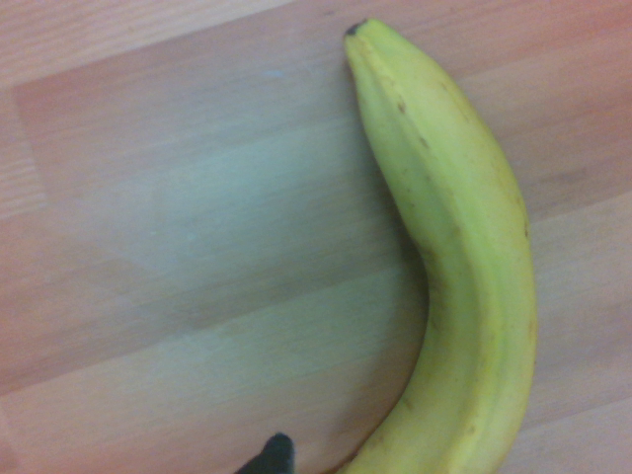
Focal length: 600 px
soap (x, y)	Not in this picture
viewer distance to the banana at column 464, row 247	15.2 cm
